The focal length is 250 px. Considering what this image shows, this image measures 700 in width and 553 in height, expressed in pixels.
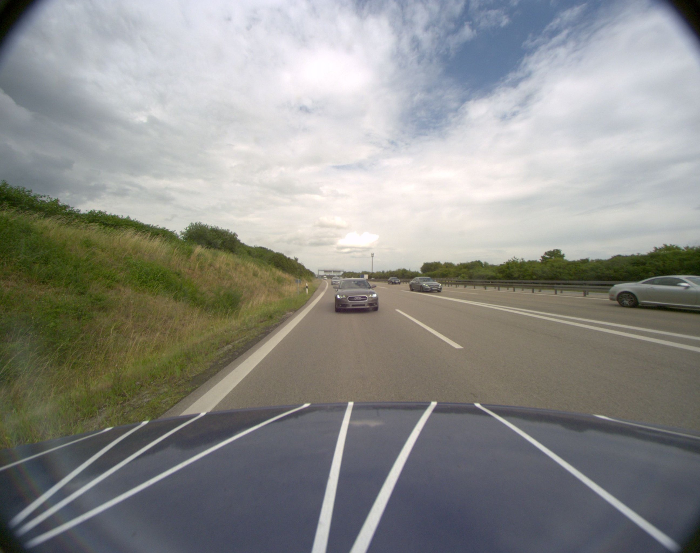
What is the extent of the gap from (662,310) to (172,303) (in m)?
20.6

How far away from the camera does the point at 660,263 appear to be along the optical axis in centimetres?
2687

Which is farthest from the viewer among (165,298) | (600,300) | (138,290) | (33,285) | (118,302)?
(600,300)

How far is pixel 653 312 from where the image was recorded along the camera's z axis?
974 cm

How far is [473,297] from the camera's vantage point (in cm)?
1738

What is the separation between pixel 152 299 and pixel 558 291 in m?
19.8

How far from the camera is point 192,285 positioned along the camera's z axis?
1292cm

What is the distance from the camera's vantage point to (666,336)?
6.04 m

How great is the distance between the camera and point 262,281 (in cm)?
2379

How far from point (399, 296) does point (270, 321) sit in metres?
11.4

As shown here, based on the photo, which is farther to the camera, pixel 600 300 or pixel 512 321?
pixel 600 300

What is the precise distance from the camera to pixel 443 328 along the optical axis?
750cm

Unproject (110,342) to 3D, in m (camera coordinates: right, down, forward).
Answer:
(-6.32, 1.66, 6.44)

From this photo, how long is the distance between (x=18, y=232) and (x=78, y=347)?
217 inches

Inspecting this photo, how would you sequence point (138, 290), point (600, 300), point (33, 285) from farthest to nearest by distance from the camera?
1. point (600, 300)
2. point (138, 290)
3. point (33, 285)

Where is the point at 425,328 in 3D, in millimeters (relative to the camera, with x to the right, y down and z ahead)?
(2285, 1528, 7596)

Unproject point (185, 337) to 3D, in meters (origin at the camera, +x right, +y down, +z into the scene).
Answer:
(-5.46, 1.89, 8.08)

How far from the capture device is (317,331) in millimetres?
7451

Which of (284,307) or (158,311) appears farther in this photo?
(284,307)

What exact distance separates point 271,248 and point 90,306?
225ft

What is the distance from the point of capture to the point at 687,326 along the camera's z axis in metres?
7.09

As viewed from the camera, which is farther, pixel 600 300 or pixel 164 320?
pixel 600 300

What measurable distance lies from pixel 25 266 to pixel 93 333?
3258 mm
